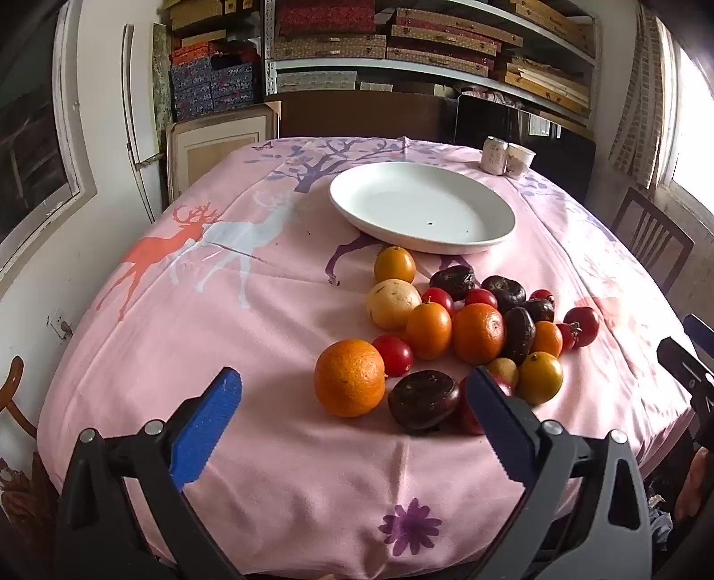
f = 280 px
How much more remote from the camera is point column 389, row 218 than point column 446, row 507? A rough figure will do. Reply in plain English. -> My estimate is 9 inches.
In terms of distance to the camera, which is greater: point column 464, row 227 or point column 330, row 258? Reply in plain English. -> Point column 464, row 227 is more distant.
Guess how far point column 342, row 272 is from the lens. A rough figure will do. Reply in plain English. -> Roughly 11 inches.
